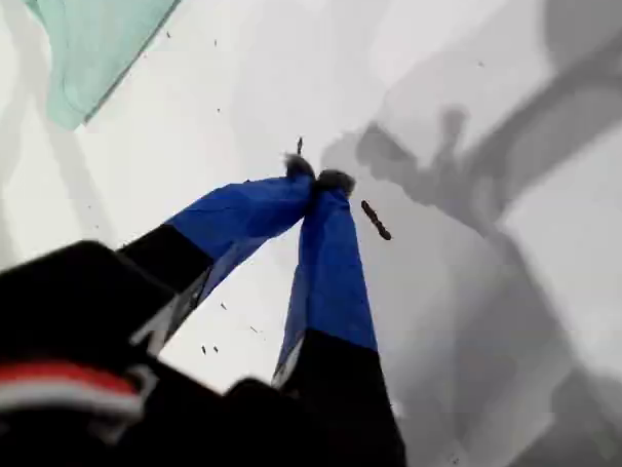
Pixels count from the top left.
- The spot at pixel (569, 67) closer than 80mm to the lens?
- No
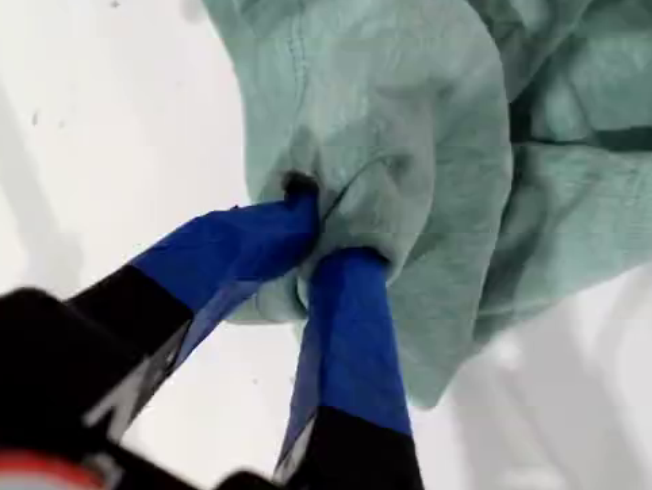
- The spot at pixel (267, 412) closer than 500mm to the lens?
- Yes
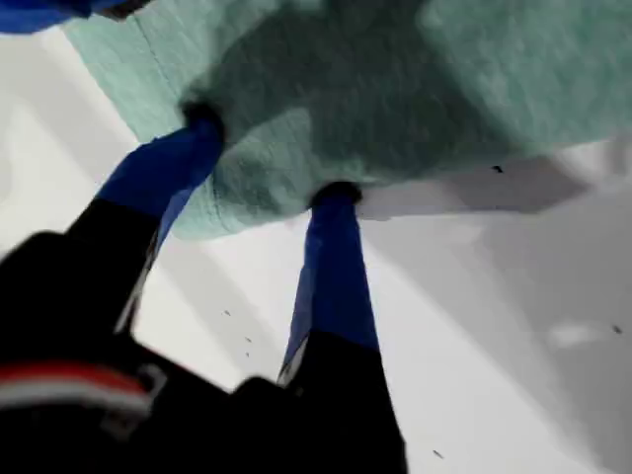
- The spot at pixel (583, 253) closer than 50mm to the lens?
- No
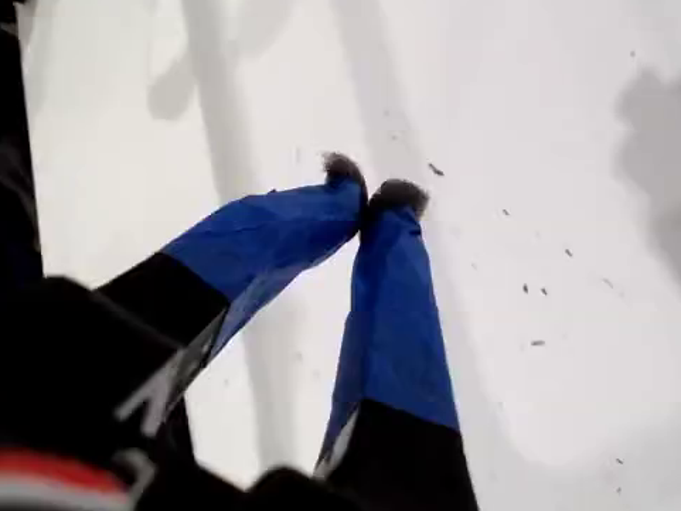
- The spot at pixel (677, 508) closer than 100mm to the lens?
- No
